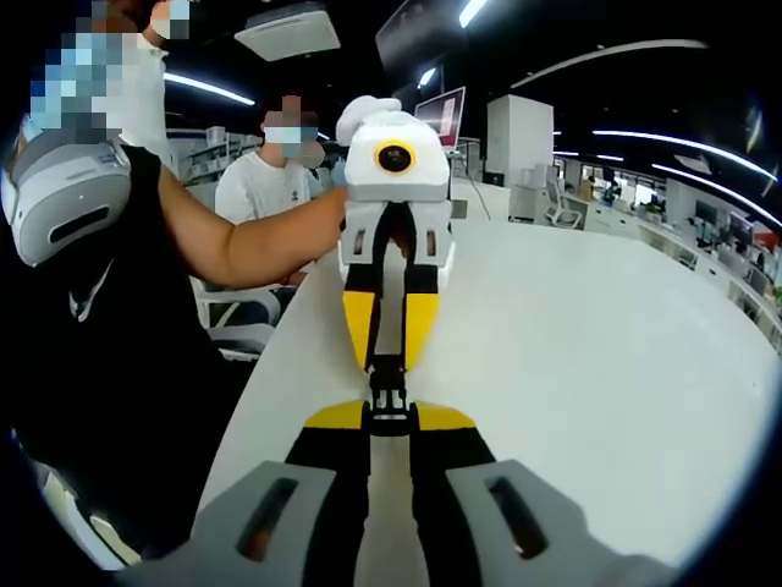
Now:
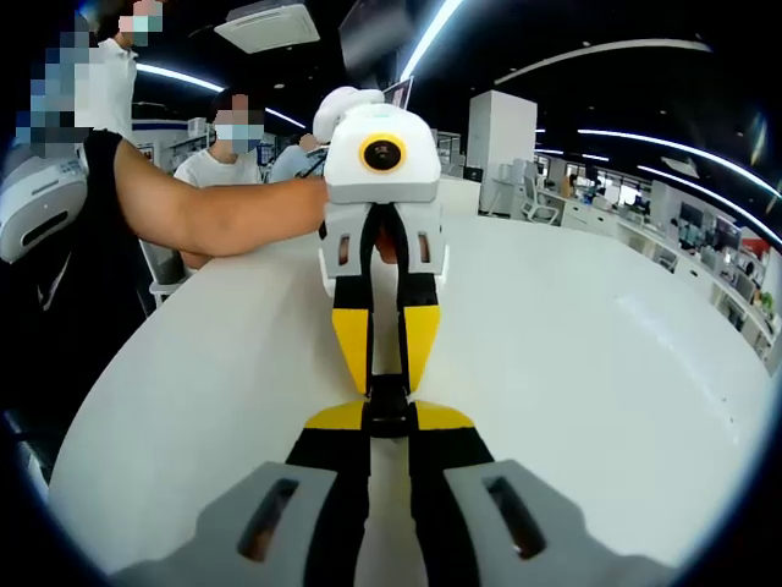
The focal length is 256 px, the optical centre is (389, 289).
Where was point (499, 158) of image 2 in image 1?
[520, 162]
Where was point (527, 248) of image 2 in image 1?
[592, 257]
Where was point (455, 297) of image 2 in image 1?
[575, 302]
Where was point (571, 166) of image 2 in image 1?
[586, 167]
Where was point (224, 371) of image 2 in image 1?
[444, 387]
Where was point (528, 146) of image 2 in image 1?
[547, 149]
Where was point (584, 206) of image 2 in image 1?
[606, 208]
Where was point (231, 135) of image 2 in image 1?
[281, 138]
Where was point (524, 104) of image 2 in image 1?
[541, 107]
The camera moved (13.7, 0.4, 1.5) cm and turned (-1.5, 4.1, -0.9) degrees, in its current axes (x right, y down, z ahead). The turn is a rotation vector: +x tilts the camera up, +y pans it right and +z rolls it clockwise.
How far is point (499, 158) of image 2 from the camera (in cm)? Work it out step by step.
Match in image 1: (520, 162)
Lens distortion: too large to triangulate
Depth by eye ~ 385.9 cm
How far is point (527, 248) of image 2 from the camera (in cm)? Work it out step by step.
Match in image 1: (592, 257)
Lens distortion: too large to triangulate
Depth by eye ~ 41.0 cm
